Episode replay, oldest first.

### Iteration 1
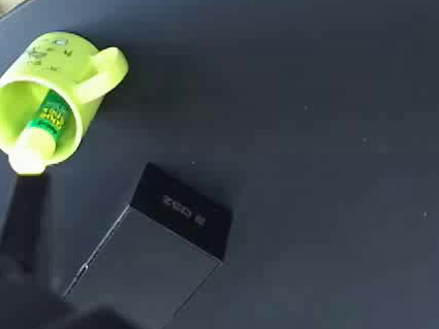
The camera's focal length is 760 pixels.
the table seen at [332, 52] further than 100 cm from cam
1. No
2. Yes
1

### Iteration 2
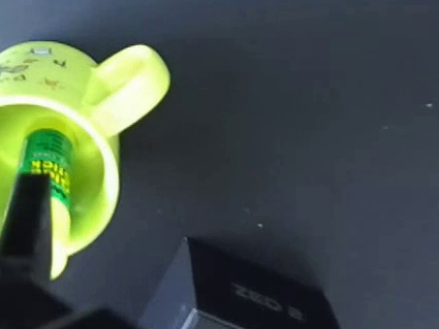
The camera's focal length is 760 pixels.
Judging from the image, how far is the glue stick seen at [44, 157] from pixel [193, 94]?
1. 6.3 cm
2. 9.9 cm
2
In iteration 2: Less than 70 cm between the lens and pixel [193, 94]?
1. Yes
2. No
1

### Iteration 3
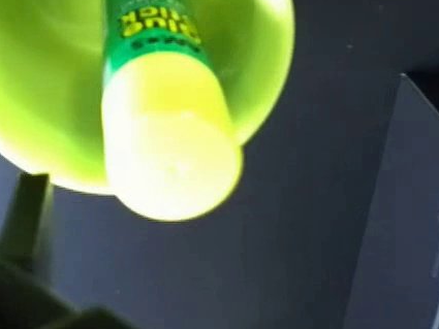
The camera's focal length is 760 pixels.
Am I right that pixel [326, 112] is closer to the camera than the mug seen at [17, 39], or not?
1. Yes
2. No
2
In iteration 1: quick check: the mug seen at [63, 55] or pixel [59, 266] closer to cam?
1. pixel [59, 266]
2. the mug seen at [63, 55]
2

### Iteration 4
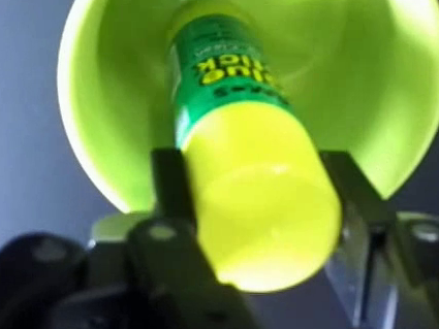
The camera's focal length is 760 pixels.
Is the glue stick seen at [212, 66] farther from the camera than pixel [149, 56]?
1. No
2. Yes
1
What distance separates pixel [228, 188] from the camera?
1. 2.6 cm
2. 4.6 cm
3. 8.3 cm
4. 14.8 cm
4
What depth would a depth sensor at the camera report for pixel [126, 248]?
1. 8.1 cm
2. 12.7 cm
2

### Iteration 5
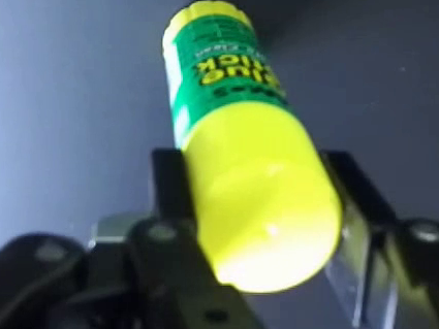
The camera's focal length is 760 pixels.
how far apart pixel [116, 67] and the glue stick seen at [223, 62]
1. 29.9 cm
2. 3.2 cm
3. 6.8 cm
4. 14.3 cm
3
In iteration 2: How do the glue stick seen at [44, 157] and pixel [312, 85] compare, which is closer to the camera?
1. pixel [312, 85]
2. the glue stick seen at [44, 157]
2
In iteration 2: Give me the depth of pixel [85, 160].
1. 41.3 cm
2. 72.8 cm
1
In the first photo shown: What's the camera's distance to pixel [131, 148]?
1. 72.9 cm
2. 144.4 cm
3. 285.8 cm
1
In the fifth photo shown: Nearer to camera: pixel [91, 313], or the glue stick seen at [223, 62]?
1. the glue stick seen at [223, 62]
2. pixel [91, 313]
2
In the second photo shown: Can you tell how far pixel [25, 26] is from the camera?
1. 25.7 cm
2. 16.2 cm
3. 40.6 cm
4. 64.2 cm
3
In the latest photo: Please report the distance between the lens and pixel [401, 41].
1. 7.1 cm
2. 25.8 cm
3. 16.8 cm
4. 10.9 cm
2
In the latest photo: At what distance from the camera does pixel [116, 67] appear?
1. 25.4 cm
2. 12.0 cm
1
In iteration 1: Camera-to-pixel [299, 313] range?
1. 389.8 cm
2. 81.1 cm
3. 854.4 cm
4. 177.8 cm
2
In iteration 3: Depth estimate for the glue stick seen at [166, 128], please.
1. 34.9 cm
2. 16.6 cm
2
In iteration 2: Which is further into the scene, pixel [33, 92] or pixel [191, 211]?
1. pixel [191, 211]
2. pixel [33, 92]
1
